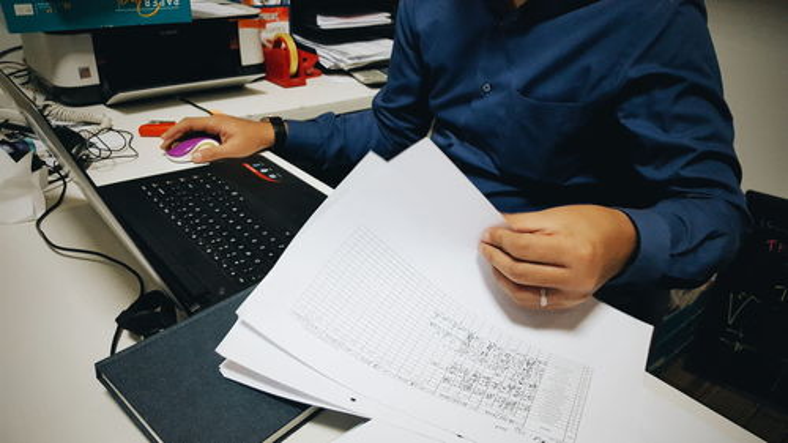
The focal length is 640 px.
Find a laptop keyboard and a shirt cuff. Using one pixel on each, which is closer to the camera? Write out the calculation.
Laptop keyboard: at (219, 224), depth ≈ 86.7 cm
Shirt cuff: at (646, 249), depth ≈ 74.3 cm
Comparison: 74.3 < 86.7
Closer to the camera: shirt cuff
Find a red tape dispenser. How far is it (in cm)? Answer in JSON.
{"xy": [289, 63], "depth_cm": 148.7}
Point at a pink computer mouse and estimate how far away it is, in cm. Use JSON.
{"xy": [189, 147], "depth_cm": 109.7}
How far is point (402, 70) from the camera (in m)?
1.170
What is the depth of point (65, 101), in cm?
125.2
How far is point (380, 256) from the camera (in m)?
0.685
